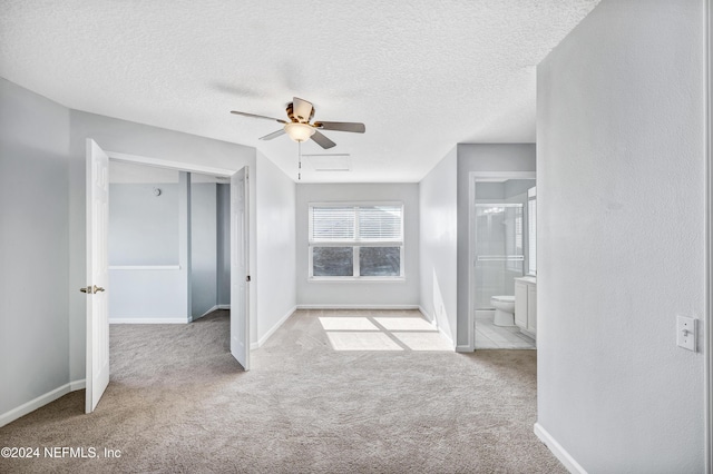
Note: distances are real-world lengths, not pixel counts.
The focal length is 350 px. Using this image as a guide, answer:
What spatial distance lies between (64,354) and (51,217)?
1.20m

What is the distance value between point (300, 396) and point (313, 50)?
2660 mm

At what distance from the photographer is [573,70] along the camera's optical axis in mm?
1956

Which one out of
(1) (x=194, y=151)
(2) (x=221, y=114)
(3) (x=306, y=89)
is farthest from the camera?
(1) (x=194, y=151)

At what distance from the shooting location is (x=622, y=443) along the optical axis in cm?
159

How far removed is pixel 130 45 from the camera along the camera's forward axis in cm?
211

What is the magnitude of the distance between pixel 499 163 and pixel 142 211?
5728mm

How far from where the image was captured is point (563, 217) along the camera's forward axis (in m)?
2.09

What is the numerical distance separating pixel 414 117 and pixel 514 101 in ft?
2.81

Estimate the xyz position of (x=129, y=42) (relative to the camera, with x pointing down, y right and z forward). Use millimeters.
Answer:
(-1162, -1355, 2088)

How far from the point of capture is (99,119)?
128 inches

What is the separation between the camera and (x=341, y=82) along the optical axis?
102 inches

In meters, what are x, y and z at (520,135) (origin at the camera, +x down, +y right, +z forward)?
(-1.11, 1.80, 3.82)

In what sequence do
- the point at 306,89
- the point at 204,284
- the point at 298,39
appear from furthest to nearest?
the point at 204,284, the point at 306,89, the point at 298,39

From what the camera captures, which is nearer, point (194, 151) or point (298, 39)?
point (298, 39)

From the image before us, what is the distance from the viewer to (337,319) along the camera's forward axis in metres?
5.87

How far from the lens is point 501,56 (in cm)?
222

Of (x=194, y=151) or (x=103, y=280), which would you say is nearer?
(x=103, y=280)

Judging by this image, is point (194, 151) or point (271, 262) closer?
point (194, 151)

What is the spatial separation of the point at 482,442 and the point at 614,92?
2.18 m

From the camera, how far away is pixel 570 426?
2.01 m

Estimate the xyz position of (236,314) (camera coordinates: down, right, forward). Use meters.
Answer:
(0.88, -1.36, 3.97)

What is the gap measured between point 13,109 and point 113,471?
2687mm
